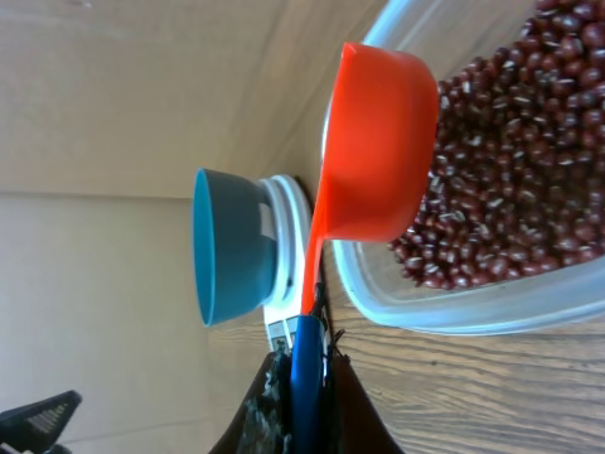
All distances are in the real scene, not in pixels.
Query: What's the length of the vector from pixel 66,319 to pixel 101,110? Roughly is fine. Spell it out.
Result: twenty-five inches
Query: I want to know how far pixel 429,366 is from the camera. Roughly is fine. Spell it out.
Result: ten inches
Query: Ranking pixel 67,121 and pixel 390,271 by distance from the camera, which comes out farther?
Result: pixel 67,121
Query: Of pixel 473,212 and pixel 101,110, which sits deeper in the scene?
Result: pixel 101,110
Query: How far off is pixel 66,319 from whoever took this picture? Roughly is fine. Spell it out.
Result: forty-two inches
